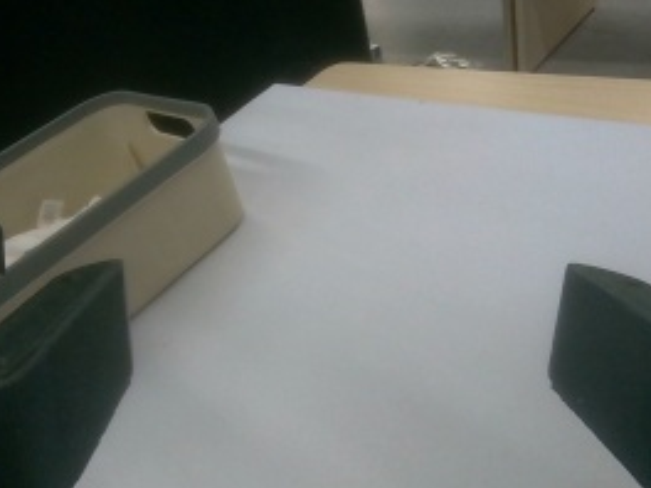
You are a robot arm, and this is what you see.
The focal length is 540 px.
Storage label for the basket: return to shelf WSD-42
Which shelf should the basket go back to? The basket should go back to shelf WSD-42.
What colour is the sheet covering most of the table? The sheet is white, with a slightly bluish-grey look in this light.
How far apart are the surface at (380, 336) and the bin at (176, 220) in real space, point to point? (Unit: inches) Answer in a sentence. The real-world distance between the surface at (380, 336) and the bin at (176, 220) is approximately 6.5in.
Which is the more distant of the surface at (437, 292) and the bin at (176, 220)? Answer in a sentence. In terms of distance to the camera, between the surface at (437, 292) and the bin at (176, 220) the larger belongs to the bin at (176, 220).
How far does the surface at (543, 373) lie from the point of view of this shot? (Unit: inches) Answer in a sentence. Looking through the camera, the surface at (543, 373) is about 10.3in away.
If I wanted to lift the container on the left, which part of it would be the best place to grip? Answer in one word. Handle
What's the distance from my viewpoint to the surface at (474, 316)? (Unit: inches) Use a full sentence. The distance between the camera and the surface at (474, 316) comes out to 11.7in.
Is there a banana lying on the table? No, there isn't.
